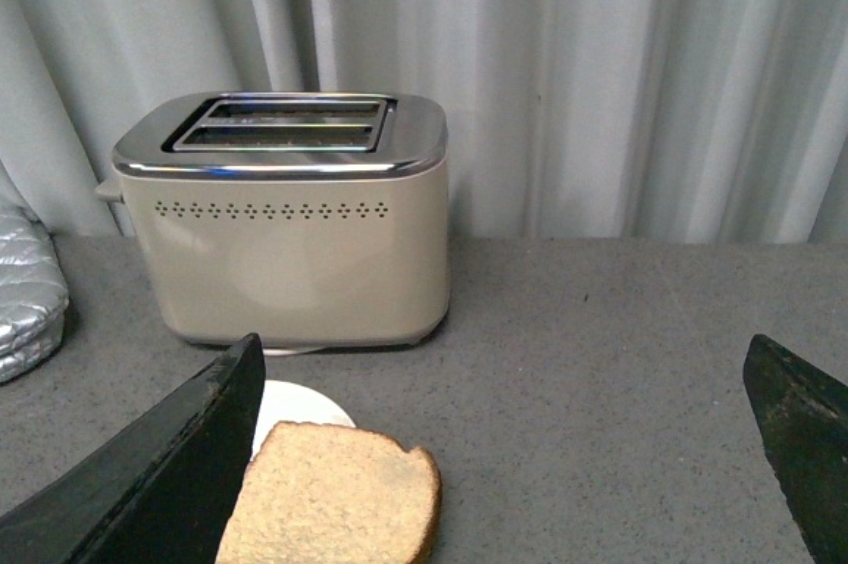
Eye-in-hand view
**Question:** The toaster sits toward which compass direction, west or east, if this photo was taken with the camera level and looking north?
**Answer:** west

**Question:** If the gripper moves left in the camera's view, relative to the toaster is it heading toward it or away from it?
**Answer:** toward it

**Question:** Does the part of the plate at <285, 401> fall inside the right half of the frame?
**Answer:** no

